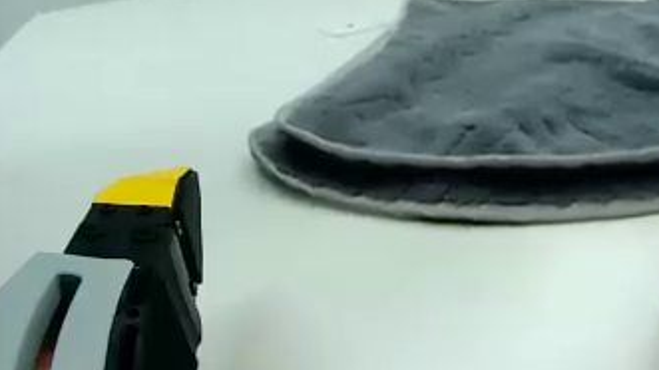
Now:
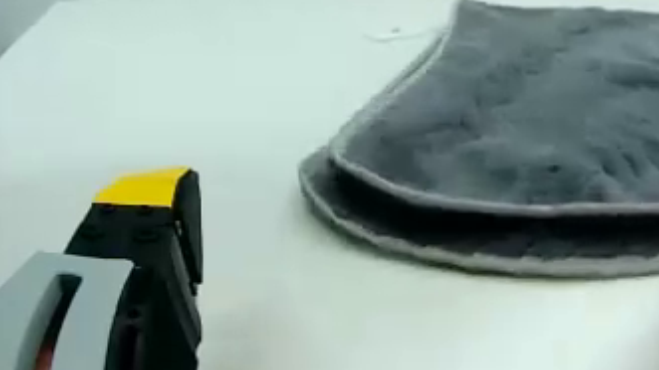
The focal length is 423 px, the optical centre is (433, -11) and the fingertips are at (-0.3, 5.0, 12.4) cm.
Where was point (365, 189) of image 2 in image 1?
[305, 149]
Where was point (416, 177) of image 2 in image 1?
[349, 138]
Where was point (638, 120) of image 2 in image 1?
[563, 89]
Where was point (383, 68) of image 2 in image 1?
[335, 58]
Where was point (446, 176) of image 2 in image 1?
[376, 137]
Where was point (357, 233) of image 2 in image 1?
[296, 186]
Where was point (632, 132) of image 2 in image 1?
[557, 100]
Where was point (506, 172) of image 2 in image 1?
[429, 131]
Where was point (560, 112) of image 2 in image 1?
[487, 84]
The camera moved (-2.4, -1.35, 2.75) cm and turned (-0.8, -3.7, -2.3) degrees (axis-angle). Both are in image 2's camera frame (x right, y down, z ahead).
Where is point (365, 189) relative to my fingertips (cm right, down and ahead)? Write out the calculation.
Match in image 1: (305, 149)
Lens distortion: too large to triangulate
Depth ≈ 16.6 cm
Right of the camera ≈ -2.9 cm
Down from the camera ≈ 8.7 cm
From the fingertips = (right, down, depth) − fingertips = (-2.9, 8.7, 16.6) − (-0.3, 5.0, 12.4) = (-2.6, 3.7, 4.2) cm
Is that point where the fingertips would close? no
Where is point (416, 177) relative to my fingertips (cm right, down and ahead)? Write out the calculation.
Match in image 1: (349, 138)
Lens distortion: too large to triangulate
Depth ≈ 17.4 cm
Right of the camera ≈ -0.8 cm
Down from the camera ≈ 8.4 cm
From the fingertips = (right, down, depth) − fingertips = (-0.8, 8.4, 17.4) − (-0.3, 5.0, 12.4) = (-0.5, 3.4, 5.0) cm
Is that point where the fingertips would close? no
